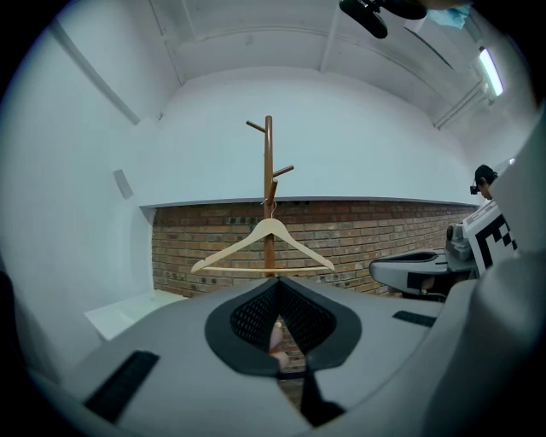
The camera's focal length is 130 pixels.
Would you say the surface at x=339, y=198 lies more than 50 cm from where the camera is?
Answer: yes
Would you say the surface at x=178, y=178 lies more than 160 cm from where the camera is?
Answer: no
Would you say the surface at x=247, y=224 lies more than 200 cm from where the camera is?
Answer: no
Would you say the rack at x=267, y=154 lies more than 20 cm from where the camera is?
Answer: yes
